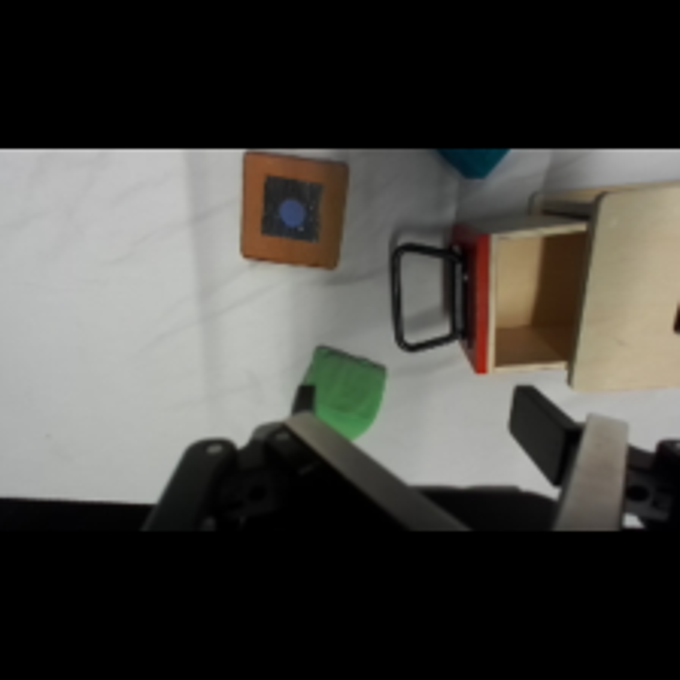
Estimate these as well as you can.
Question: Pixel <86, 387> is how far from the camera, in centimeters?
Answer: Maybe 42.5 cm.

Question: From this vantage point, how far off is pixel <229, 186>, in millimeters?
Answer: 347 mm or so.

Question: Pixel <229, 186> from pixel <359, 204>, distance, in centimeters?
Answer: Approximately 12.5 cm.

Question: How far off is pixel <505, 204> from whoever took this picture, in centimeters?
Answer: Pixel <505, 204> sits about 35.2 cm away.

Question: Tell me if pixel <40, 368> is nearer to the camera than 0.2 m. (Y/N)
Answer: N

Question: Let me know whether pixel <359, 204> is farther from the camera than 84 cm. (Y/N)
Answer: N

